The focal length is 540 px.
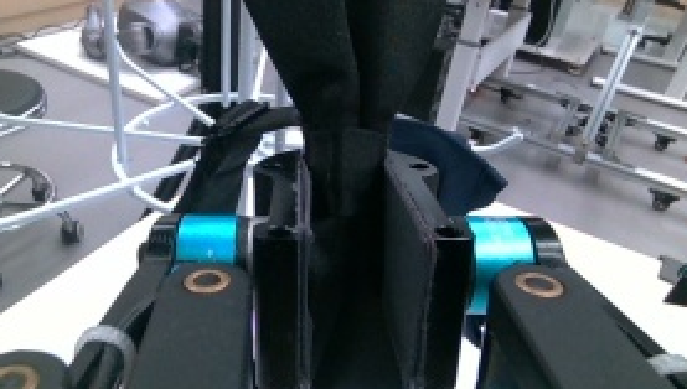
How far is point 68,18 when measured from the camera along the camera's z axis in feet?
8.507

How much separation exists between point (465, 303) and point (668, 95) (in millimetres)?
3204

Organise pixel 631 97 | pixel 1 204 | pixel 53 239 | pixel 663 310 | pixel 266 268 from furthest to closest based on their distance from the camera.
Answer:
pixel 631 97 > pixel 53 239 > pixel 1 204 > pixel 663 310 > pixel 266 268

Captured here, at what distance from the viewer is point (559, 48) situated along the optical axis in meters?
3.163

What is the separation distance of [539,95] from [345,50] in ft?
8.458

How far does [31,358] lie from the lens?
5.6 centimetres

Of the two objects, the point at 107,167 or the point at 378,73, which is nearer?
the point at 378,73

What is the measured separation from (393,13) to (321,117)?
0.067 feet

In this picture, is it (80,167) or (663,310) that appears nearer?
(663,310)

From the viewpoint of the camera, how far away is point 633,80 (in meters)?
3.049

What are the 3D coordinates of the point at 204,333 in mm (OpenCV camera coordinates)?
(-16, 16, 60)

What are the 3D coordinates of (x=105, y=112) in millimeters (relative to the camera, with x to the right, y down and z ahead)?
(-896, -308, 1934)

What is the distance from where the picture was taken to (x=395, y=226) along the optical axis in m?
0.092

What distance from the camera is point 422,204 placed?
0.285 ft

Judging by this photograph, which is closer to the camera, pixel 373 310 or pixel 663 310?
pixel 373 310

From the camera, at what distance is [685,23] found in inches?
125.78

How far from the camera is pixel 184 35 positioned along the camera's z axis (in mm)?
2177

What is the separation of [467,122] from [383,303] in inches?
87.01

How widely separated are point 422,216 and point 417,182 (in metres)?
0.012

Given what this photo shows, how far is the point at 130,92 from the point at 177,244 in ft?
7.137

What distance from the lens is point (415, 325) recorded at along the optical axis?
83 mm

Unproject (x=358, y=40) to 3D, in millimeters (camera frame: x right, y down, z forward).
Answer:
(2, -25, 87)

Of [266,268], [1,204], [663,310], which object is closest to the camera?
[266,268]
